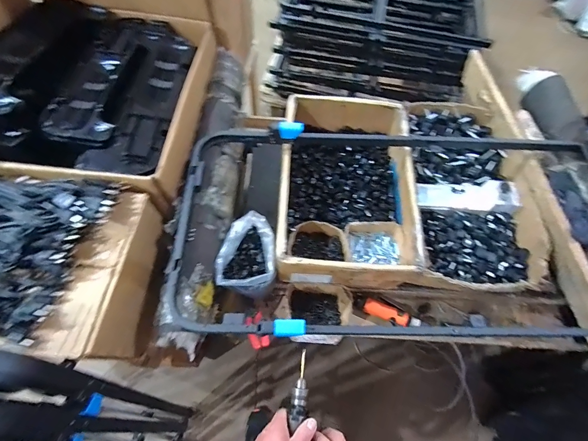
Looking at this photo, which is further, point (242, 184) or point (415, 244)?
point (242, 184)

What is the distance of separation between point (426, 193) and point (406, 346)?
30.27 inches

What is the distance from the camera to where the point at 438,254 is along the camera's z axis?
81.1 cm

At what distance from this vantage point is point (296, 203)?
908 millimetres

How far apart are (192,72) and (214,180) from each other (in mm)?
310

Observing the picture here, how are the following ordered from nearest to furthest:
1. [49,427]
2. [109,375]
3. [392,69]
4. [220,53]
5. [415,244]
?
[49,427] → [415,244] → [220,53] → [109,375] → [392,69]

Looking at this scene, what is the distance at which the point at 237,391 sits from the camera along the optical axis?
1309 millimetres

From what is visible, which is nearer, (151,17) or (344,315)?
(344,315)

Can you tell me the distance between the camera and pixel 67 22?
807 mm

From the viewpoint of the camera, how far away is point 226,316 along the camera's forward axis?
1.940ft

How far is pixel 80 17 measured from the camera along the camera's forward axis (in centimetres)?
83.3

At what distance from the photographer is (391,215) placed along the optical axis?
88.1 centimetres

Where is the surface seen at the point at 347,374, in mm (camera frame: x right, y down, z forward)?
(234, 673, 1323)

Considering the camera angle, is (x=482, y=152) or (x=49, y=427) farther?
(x=482, y=152)

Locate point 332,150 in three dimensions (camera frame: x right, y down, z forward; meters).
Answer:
(0.129, -0.233, 1.005)

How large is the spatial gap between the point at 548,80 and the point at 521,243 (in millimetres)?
581

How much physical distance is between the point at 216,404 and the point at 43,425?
92.2 cm

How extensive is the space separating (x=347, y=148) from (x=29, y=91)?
2.771ft

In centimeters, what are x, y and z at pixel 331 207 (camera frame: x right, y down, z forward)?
(11.5, -4.1, 93.6)

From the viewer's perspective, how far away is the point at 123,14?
903 millimetres

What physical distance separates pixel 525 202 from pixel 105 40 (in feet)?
4.19

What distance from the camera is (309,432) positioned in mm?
514

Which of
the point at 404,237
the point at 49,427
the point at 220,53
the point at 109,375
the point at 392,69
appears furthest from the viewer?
the point at 392,69
